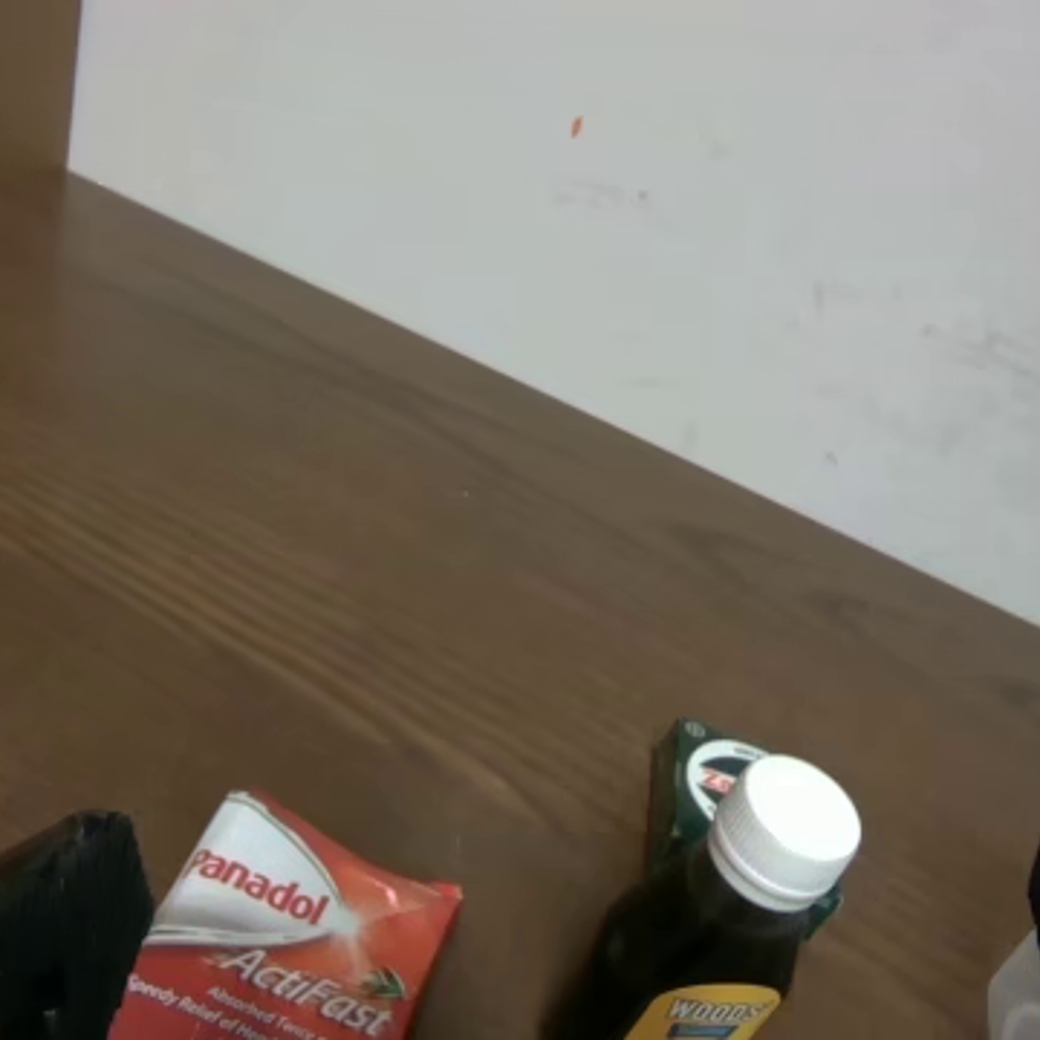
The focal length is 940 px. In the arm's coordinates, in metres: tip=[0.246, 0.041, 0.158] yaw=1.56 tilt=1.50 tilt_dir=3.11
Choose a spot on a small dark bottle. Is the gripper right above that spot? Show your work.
Small dark bottle: at (691, 963)
Spot straight below the gripper: below the image
Error right in the image ≈ 0.070 m
Error up in the image ≈ 0.071 m
Image right, in the arm's axes = (cos(yaw), sin(yaw)) = (cos(1.56), sin(1.56)) = (0.011, 1.000)
Image up, in the arm's axes = (-sin(yaw), cos(yaw)) = (-1.000, 0.011)
Move = error right · image right + error up · image up = 0.070 · (0.011, 1.000) + 0.071 · (-1.000, 0.011) = (-0.070, 0.071) m
Goal = tip + move = (0.246, 0.041) + (-0.070, 0.071) = (0.176, 0.112) m
Distance to move = √((-0.070)² + 0.071²) = 0.100 m
Lined up (within 0.02 m)? 0.100 ≥ 0.02, so no
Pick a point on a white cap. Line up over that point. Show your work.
White cap: at (787, 827)
Spot straight below the gripper: below the image
Error right in the image ≈ 0.075 m
Error up in the image ≈ 0.078 m
Image right, in the arm's axes = (cos(yaw), sin(yaw)) = (cos(1.56), sin(1.56)) = (0.011, 1.000)
Image up, in the arm's axes = (-sin(yaw), cos(yaw)) = (-1.000, 0.011)
Move = error right · image right + error up · image up = 0.075 · (0.011, 1.000) + 0.078 · (-1.000, 0.011) = (-0.077, 0.076) m
Goal = tip + move = (0.246, 0.041) + (-0.077, 0.076) = (0.169, 0.117) m
Distance to move = √((-0.077)² + 0.076²) = 0.108 m
Lined up already (within 0.02 m)? 0.108 ≥ 0.02, so no
